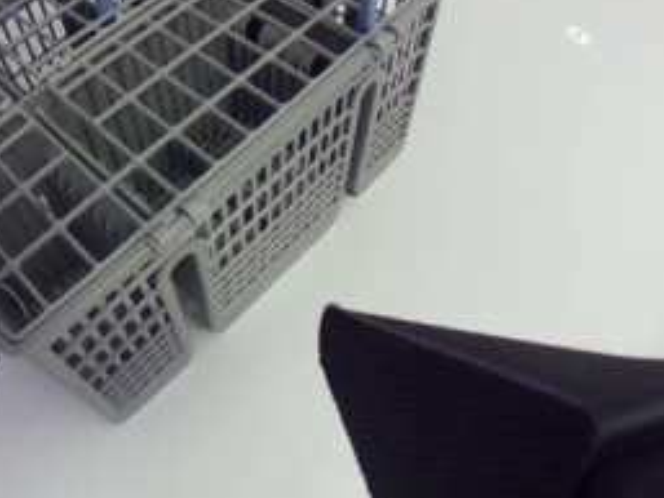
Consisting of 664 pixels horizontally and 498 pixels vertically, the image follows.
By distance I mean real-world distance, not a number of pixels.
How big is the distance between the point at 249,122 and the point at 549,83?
0.829ft

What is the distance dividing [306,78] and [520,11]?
0.921 feet

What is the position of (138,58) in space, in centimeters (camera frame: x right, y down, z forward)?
(-6.4, -6.4, 18.2)

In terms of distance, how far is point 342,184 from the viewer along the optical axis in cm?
26.5

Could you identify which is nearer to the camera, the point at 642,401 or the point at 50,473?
the point at 642,401

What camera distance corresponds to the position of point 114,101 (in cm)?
17.8

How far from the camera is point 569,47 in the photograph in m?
0.38

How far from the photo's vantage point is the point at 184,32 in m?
0.20

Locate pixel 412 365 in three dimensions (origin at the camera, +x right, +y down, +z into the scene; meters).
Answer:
(0.012, 0.017, 0.083)

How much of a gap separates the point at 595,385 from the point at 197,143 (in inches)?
5.75

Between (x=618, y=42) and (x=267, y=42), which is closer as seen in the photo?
(x=267, y=42)

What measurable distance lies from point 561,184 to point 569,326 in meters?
0.08

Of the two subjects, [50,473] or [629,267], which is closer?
[50,473]

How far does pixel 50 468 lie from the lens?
0.23 metres

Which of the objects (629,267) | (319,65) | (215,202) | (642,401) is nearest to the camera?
(642,401)

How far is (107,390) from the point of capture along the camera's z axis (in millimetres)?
205

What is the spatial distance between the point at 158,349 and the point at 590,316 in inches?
8.38

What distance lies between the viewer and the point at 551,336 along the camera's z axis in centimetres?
27.9

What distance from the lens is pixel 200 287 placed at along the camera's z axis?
0.719ft

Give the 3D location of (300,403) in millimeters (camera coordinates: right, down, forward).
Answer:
(-11, 68, 255)

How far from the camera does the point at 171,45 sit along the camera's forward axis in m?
0.19

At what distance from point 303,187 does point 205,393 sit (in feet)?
0.33

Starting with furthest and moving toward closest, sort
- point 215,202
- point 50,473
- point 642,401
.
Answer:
point 50,473, point 215,202, point 642,401
